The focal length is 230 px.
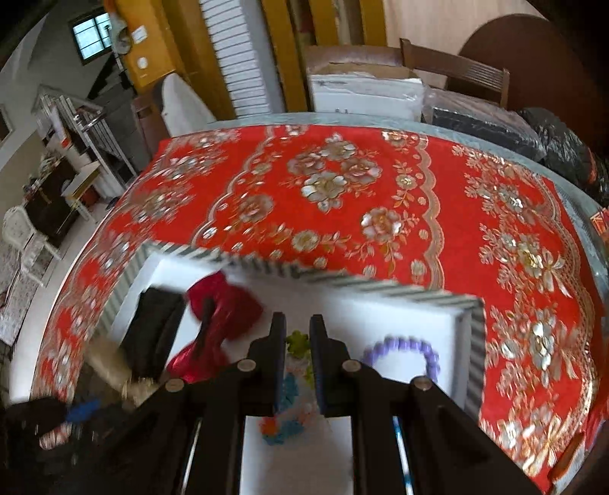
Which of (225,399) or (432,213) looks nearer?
(225,399)

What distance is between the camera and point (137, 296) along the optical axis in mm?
219

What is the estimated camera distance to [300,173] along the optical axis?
0.297 m

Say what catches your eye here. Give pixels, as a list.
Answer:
- multicoloured bead bracelet [299,345]

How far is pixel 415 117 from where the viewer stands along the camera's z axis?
0.392 m

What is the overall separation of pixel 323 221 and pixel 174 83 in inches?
39.32

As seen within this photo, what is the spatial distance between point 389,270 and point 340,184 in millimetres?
130

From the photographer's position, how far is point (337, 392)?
0.071 metres

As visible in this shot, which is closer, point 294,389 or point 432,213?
point 294,389

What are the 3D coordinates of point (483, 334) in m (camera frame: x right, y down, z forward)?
(0.131, 0.051, 0.115)

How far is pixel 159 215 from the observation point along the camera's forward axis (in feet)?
1.016

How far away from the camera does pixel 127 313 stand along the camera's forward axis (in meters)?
0.206

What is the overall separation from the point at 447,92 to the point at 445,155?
34.4cm

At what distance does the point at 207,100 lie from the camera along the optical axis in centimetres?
84.3

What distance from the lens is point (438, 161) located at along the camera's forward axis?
275 millimetres

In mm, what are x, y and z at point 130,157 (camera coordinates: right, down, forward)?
(-1646, -1039, 1754)

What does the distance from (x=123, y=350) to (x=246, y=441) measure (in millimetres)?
134

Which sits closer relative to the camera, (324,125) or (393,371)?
(393,371)
